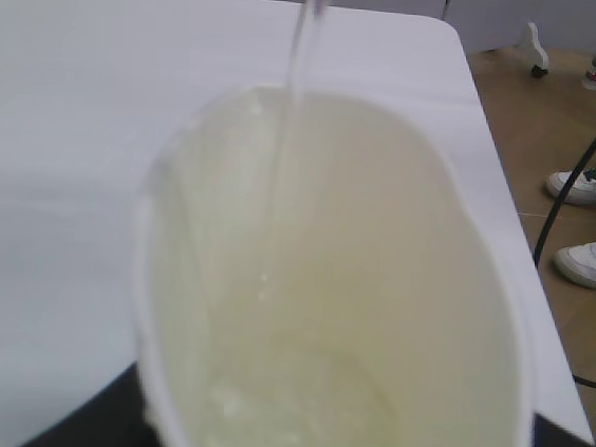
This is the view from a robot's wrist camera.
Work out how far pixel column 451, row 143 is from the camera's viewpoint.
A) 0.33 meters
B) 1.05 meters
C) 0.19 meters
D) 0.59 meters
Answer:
A
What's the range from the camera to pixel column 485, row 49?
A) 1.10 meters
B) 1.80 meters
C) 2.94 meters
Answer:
B
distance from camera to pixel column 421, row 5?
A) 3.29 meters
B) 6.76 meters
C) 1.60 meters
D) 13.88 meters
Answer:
C
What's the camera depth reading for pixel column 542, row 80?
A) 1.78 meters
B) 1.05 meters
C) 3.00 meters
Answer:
A
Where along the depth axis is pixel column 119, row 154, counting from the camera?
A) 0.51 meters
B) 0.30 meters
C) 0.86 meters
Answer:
B
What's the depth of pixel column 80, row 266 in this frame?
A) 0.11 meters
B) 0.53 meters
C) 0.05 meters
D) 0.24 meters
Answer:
D
